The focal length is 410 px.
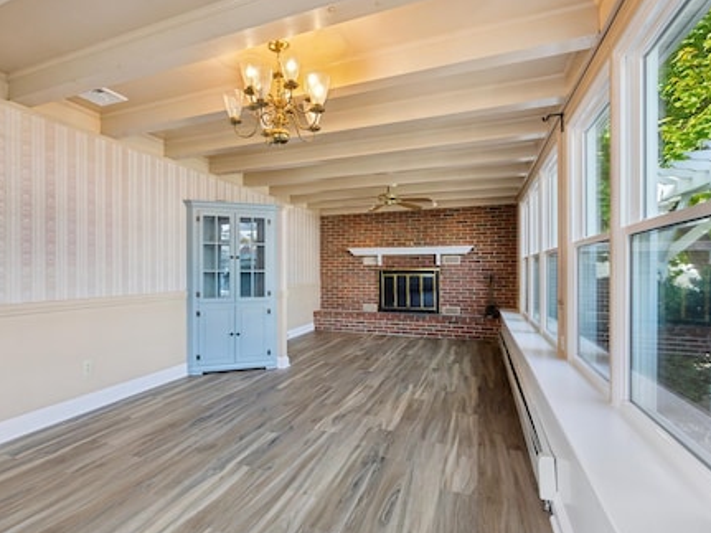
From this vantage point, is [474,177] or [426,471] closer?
[426,471]

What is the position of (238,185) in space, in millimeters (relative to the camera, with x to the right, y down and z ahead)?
(-1610, -1079, 5305)

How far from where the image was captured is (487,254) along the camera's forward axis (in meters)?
7.66

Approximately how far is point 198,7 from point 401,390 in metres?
3.60

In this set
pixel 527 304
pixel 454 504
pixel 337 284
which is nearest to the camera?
pixel 454 504

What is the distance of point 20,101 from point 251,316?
3.02 metres

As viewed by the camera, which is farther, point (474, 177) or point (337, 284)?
point (337, 284)

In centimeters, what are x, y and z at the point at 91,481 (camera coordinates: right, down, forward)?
(-150, 122, 208)

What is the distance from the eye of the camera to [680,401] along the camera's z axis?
170 cm

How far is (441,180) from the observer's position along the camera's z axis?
5686 mm

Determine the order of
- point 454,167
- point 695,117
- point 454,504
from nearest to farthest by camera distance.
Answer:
point 695,117, point 454,504, point 454,167

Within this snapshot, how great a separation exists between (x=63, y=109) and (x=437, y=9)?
9.36 feet

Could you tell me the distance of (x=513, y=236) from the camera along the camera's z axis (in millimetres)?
7615

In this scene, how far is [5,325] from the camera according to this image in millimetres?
2483

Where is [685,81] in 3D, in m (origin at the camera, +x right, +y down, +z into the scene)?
(1.13, -0.65, 1.69)

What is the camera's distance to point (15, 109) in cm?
256

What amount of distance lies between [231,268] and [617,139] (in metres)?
3.70

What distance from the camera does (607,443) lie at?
5.85ft

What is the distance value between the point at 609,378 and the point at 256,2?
2.48 metres

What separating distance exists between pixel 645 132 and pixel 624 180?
0.70 feet

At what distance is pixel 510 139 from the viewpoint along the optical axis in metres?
3.87

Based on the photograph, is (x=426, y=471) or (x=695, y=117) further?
(x=426, y=471)

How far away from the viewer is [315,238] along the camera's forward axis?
327 inches
